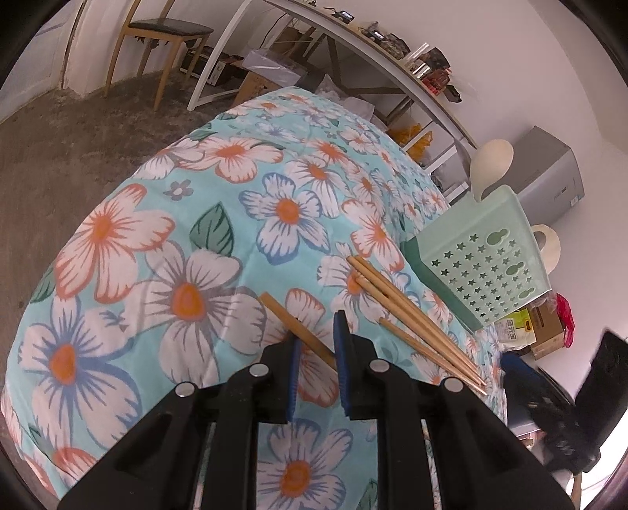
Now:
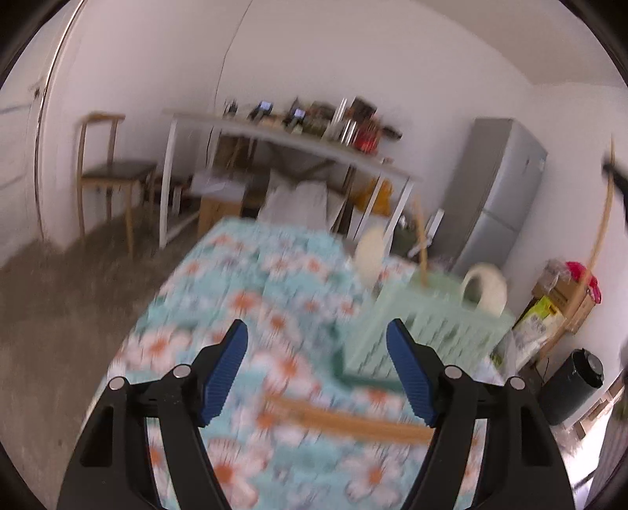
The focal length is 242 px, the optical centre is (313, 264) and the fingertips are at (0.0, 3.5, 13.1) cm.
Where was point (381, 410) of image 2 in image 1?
[438, 316]
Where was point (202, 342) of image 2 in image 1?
[296, 163]
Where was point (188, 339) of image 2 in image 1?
[277, 154]
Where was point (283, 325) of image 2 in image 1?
[371, 188]
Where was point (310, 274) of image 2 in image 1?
[384, 162]
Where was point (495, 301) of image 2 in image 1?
[549, 262]
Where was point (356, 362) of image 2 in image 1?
[433, 256]
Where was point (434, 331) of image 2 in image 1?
[506, 258]
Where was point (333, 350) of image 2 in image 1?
[401, 239]
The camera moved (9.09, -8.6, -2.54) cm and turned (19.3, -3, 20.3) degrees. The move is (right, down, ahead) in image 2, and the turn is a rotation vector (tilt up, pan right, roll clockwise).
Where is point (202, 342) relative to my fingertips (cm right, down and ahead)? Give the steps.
In image 1: (296, 163)
Lens distortion: too large to triangulate
Depth ≈ 21.4 cm
Right of the camera ≈ -11.1 cm
Down from the camera ≈ 7.8 cm
From the fingertips = (right, down, depth) - fingertips = (-11.1, 7.8, 21.4) - (0.0, 3.5, 13.1) = (-11.1, 4.3, 8.3) cm
Between the fingers? no
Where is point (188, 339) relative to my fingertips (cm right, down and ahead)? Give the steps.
In image 1: (277, 154)
Lens distortion: too large to triangulate
Depth ≈ 21.1 cm
Right of the camera ≈ -12.6 cm
Down from the camera ≈ 7.5 cm
From the fingertips = (right, down, depth) - fingertips = (-12.6, 7.5, 21.1) - (0.0, 3.5, 13.1) = (-12.6, 4.0, 8.0) cm
Between the fingers? no
